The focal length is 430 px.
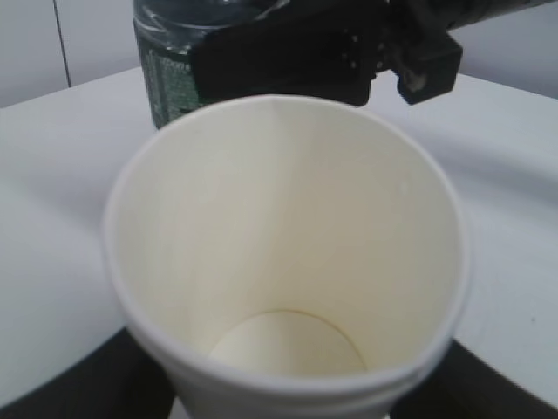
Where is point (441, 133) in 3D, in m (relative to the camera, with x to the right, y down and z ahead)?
(0.161, -0.062, 0.427)

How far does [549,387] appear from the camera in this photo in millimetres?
199

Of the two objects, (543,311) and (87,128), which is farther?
(87,128)

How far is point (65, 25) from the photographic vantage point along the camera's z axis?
416 millimetres

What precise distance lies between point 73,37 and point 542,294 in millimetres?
451

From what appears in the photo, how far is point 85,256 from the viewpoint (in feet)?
0.782

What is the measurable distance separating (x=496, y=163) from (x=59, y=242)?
350 millimetres

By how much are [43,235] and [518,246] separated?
29.6 cm

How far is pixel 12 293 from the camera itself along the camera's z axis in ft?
0.698

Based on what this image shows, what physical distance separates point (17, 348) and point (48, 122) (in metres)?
0.228

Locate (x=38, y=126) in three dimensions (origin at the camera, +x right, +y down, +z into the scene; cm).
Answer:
(-19.7, -5.7, 35.5)

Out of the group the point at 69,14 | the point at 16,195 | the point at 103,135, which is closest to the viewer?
the point at 16,195

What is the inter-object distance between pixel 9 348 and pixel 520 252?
29.1 centimetres

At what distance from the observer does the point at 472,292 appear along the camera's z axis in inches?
9.63

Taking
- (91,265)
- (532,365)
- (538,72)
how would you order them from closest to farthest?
(532,365)
(91,265)
(538,72)

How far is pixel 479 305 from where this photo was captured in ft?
0.778

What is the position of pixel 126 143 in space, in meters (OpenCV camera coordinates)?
(-0.122, -0.041, 0.346)

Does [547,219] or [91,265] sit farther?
[547,219]

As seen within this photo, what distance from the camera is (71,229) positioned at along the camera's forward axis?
25.5 centimetres

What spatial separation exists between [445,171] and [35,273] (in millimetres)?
305

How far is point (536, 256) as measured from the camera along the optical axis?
0.279 meters

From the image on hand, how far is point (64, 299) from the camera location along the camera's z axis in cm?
21.3
